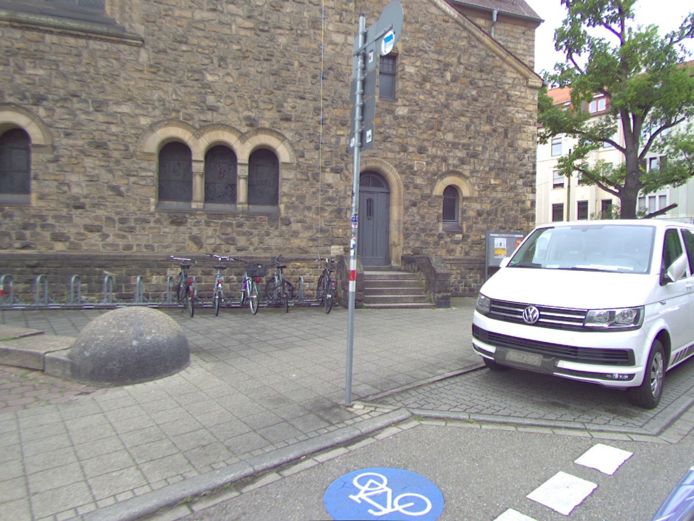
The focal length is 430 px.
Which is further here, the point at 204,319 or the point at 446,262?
the point at 446,262

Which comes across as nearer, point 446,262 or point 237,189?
point 237,189

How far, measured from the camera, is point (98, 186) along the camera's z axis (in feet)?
31.9

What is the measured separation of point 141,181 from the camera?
32.5 ft

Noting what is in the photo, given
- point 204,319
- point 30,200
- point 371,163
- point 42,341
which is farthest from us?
point 371,163

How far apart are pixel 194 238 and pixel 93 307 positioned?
8.14 ft

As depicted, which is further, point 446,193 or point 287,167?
point 446,193

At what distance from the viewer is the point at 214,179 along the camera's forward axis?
1074 centimetres

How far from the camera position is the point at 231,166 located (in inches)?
426

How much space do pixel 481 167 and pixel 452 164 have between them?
40.2 inches

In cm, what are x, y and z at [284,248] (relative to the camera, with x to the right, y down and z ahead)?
(-155, -29, 1079)

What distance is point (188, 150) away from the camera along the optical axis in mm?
10592

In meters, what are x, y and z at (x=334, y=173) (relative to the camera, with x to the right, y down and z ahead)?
(-0.32, -2.15, 11.08)

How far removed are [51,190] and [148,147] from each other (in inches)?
85.1

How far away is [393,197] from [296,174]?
328cm

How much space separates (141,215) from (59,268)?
1.95m

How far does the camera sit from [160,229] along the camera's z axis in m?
10.1

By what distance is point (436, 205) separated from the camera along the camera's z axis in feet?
42.6

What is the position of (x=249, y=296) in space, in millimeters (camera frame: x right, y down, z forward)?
(-2023, 730, 9078)

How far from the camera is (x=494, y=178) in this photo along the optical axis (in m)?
13.5

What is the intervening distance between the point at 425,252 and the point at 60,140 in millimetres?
9546

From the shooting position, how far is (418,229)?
12.8 m

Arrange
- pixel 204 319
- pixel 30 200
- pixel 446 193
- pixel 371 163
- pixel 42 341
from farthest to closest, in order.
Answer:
pixel 446 193
pixel 371 163
pixel 30 200
pixel 204 319
pixel 42 341
